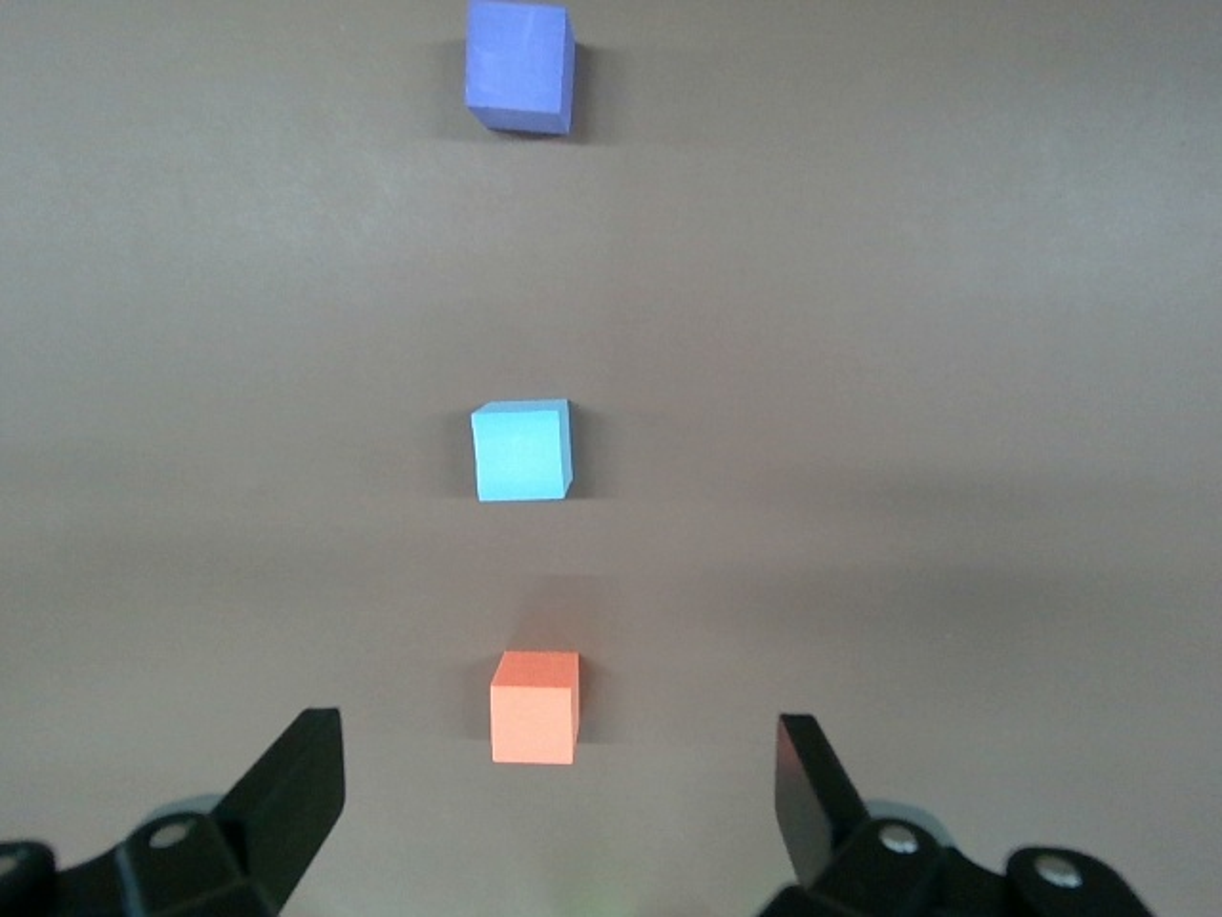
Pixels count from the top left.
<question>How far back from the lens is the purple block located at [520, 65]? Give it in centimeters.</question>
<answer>44.8 cm or so.</answer>
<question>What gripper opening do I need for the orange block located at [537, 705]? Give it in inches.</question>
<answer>I'd say 2.6 in.</answer>
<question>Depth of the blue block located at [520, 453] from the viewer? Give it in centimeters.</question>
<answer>The camera is 49.3 cm from the blue block located at [520, 453].</answer>
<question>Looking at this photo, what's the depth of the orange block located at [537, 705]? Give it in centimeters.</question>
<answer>Roughly 54.4 cm from the viewpoint.</answer>
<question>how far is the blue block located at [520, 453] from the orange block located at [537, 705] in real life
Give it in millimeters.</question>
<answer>Roughly 192 mm in a straight line.</answer>
